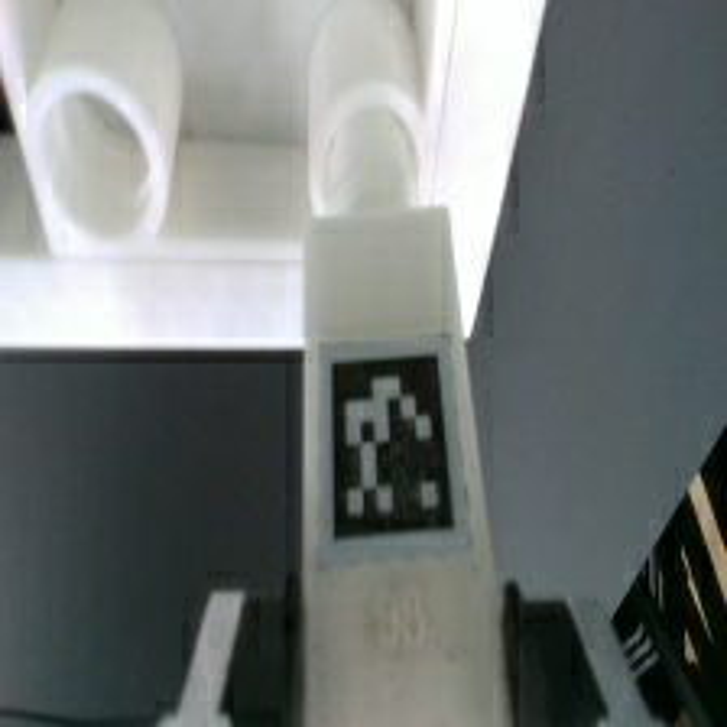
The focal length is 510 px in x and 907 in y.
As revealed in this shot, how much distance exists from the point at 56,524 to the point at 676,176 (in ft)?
0.898

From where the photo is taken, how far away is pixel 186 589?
27.8 cm

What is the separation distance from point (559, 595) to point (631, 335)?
137 mm

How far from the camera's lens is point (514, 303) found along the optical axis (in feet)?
0.666

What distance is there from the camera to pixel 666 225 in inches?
7.57

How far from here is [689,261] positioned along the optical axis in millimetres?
202

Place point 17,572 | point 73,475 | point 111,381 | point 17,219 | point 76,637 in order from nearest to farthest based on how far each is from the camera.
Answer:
point 17,219 → point 111,381 → point 73,475 → point 17,572 → point 76,637

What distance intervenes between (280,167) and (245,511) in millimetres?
125

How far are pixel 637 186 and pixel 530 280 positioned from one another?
4.0cm

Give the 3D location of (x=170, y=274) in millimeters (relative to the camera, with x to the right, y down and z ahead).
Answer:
(-56, -13, 145)

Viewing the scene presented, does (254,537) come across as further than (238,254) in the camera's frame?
Yes

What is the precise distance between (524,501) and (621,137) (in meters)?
0.128

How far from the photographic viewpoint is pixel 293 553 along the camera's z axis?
0.894ft

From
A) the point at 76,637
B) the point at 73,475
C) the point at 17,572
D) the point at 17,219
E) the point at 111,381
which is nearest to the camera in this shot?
the point at 17,219

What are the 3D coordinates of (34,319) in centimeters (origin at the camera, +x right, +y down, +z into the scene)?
(-9.6, -0.6, 14.7)

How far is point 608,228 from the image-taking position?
0.624ft

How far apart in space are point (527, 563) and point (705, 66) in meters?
0.183

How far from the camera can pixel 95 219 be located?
13.8cm

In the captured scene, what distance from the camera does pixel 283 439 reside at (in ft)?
0.749

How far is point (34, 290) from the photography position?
0.143 meters

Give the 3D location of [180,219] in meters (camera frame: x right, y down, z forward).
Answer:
(-0.053, -0.022, 0.144)

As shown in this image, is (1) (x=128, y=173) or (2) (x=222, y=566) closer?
(1) (x=128, y=173)
